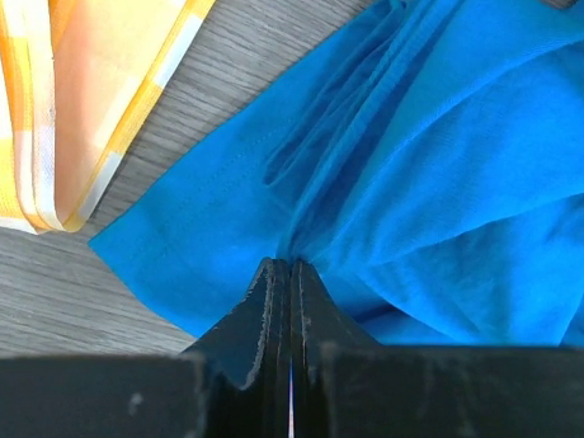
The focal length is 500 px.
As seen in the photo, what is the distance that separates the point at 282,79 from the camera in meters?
0.177

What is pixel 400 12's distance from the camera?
0.173 metres

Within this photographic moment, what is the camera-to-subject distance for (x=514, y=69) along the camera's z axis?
0.141 m

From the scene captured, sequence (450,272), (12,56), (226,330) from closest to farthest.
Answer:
(226,330)
(12,56)
(450,272)

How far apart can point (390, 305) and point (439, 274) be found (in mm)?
32

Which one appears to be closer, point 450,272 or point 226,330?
point 226,330

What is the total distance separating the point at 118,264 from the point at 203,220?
3.3cm

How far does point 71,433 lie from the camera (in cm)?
3.1

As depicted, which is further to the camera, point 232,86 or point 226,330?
point 232,86

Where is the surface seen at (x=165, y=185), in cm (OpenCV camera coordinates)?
(-4.4, -1.1, 17.4)

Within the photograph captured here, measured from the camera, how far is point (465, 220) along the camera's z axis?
5.65 inches

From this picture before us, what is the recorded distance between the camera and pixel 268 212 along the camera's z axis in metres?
0.180

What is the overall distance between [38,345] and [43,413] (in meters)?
0.169

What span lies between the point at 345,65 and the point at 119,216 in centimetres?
9.5

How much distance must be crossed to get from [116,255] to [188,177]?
0.037 m

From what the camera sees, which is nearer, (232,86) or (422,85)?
(422,85)

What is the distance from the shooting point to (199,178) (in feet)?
0.579

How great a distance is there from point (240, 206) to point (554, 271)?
10.7 centimetres

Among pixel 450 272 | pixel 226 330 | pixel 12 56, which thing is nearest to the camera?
pixel 226 330

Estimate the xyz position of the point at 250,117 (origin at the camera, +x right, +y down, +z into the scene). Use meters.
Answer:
(-0.014, -0.036, 0.176)

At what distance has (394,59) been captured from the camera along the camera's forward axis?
0.152 metres

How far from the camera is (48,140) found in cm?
14.4

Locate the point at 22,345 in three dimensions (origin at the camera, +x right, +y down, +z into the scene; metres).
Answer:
(-0.096, 0.045, 0.178)
